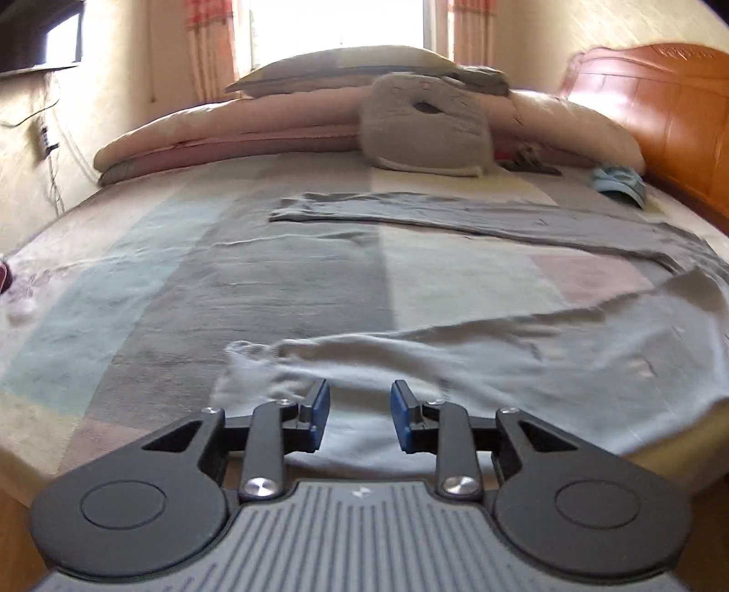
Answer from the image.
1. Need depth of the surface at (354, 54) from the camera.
The surface at (354, 54) sits about 79.7cm away.
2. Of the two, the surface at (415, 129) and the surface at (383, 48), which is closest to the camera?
the surface at (415, 129)
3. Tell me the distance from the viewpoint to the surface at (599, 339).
24.2cm or so.
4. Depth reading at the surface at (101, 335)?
Maybe 25.8cm.
